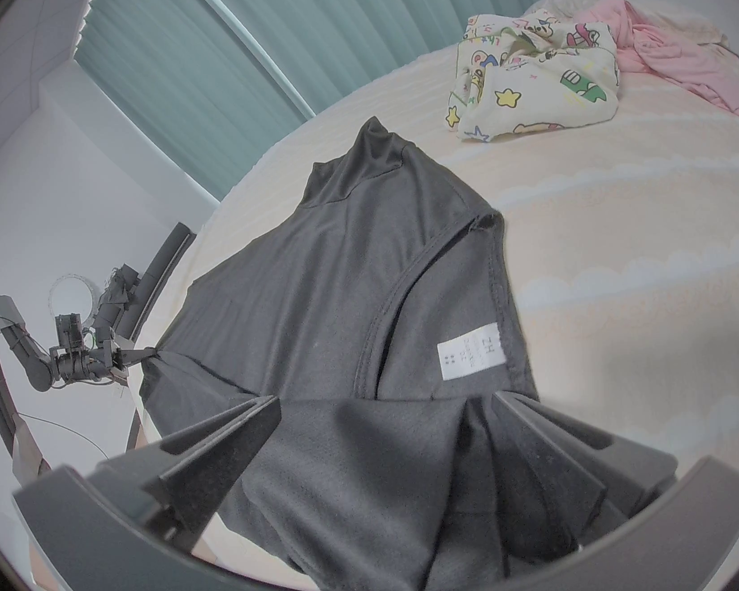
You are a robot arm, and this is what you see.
Distance of the spot at pixel (381, 162) from camera < 320 mm? Return a boolean.
Answer:
true
Please identify which of the spot at pixel (209, 408) and the spot at pixel (365, 313) is nearest the camera.
Answer:
spot at pixel (365, 313)
In the actual world, the spot at pixel (209, 408) is how far from the spot at pixel (259, 209) (millimetres)? Digits only.
Answer:
432
How far away from the viewer does the spot at pixel (345, 140) sit (millimetres)? Digits only.
Answer:
410
checking depth order, the spot at pixel (259, 209) or the spot at pixel (378, 342) nearer the camera?
Answer:
spot at pixel (378, 342)
